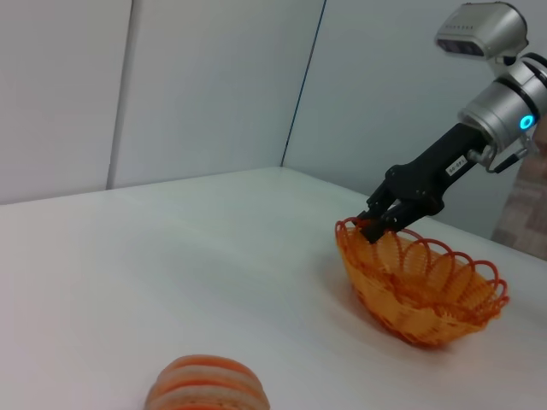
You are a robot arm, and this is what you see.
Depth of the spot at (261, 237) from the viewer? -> Roughly 0.544m.
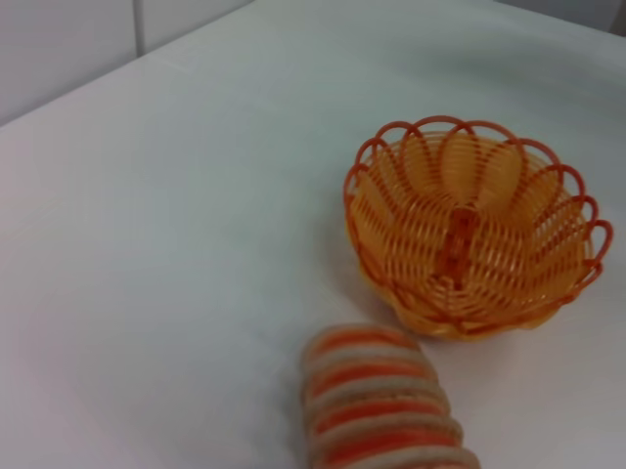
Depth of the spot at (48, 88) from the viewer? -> Roughly 0.431m.
